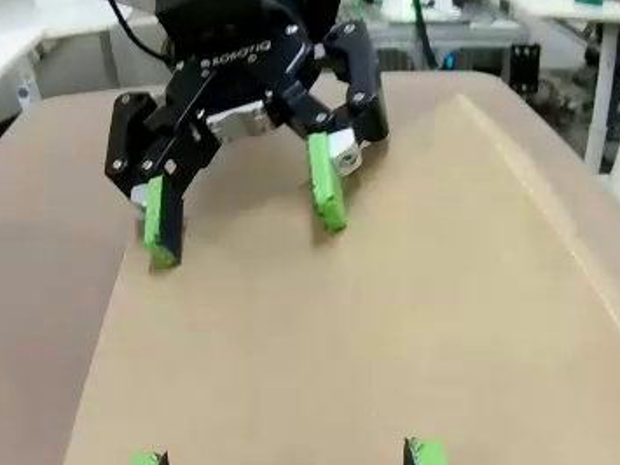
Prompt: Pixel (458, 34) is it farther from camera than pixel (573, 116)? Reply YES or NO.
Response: NO

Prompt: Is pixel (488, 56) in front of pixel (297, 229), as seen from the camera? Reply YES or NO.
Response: NO

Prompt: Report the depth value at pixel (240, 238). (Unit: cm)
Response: Around 29.9 cm

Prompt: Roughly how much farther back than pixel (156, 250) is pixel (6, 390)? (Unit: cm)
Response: Around 4.3 cm

